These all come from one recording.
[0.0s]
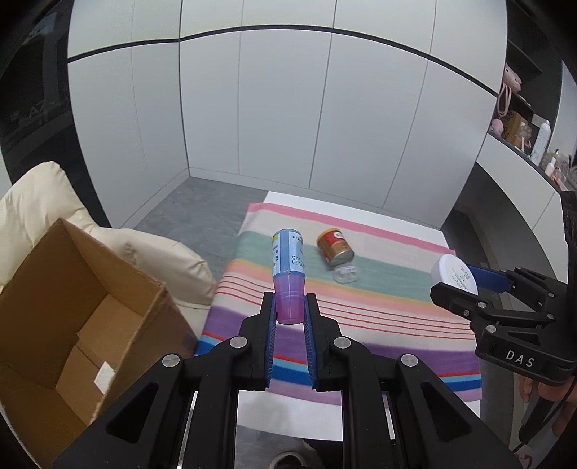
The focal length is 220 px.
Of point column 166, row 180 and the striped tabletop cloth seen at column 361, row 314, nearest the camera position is the striped tabletop cloth seen at column 361, row 314.
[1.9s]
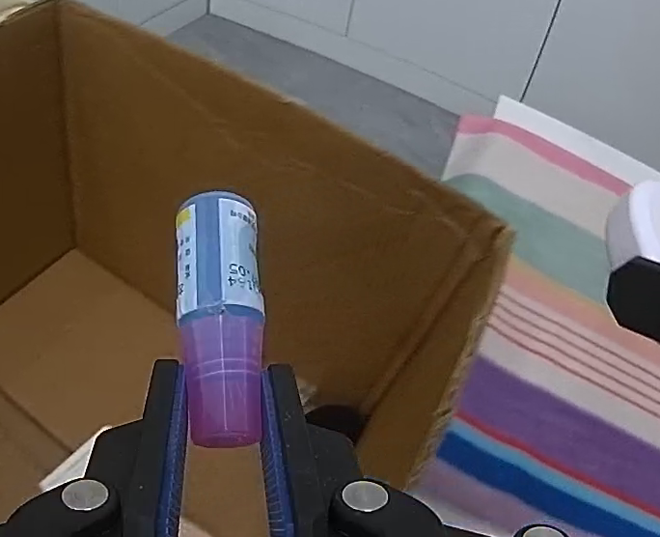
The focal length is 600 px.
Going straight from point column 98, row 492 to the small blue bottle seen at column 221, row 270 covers 6.2 cm.
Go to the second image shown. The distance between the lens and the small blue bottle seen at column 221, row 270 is 12.6 cm.
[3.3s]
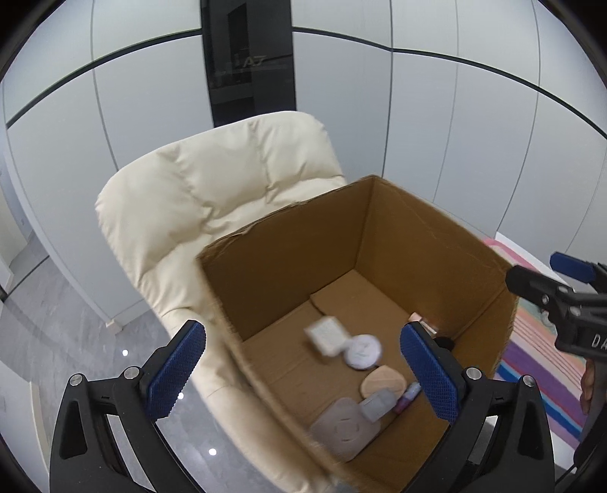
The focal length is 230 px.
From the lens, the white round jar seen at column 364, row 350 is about 32.5 cm away.
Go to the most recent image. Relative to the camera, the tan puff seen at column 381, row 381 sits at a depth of 30.0 cm.
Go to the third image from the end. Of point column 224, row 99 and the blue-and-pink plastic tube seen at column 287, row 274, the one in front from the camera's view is the blue-and-pink plastic tube seen at column 287, row 274.
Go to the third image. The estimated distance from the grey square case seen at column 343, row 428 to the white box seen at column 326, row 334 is 14.4 cm.
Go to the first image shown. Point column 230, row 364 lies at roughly 6.4 cm from the camera.
